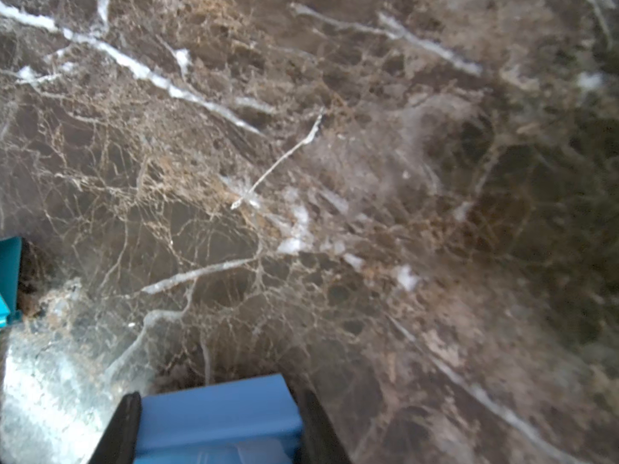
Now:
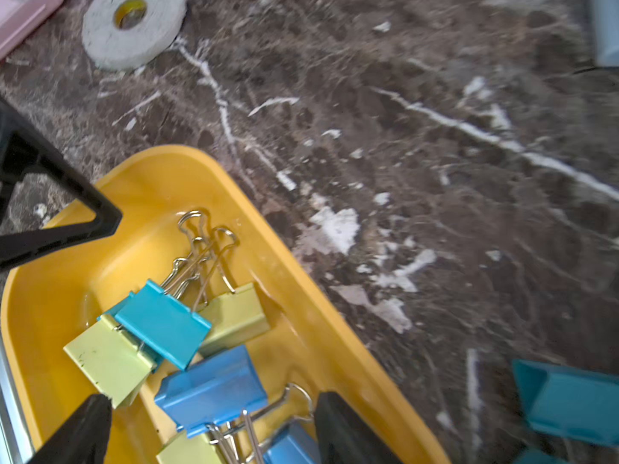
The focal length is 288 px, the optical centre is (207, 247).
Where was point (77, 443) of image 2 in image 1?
on the gripper
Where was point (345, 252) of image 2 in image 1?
out of view
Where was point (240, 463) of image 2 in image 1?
out of view
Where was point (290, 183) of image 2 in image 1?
out of view
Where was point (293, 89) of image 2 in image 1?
out of view
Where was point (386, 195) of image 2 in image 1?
out of view
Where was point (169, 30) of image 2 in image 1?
out of view
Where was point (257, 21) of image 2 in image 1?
out of view
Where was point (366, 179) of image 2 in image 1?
out of view
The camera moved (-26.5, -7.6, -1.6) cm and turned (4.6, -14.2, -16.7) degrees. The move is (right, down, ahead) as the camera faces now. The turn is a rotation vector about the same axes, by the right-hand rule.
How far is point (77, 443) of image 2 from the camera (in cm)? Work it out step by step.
In image 1: it moves with the camera, so can't triangulate
Estimated depth ≈ 7.4 cm
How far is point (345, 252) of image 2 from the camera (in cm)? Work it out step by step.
In image 1: out of view, so can't triangulate
Estimated depth ≈ 20.2 cm
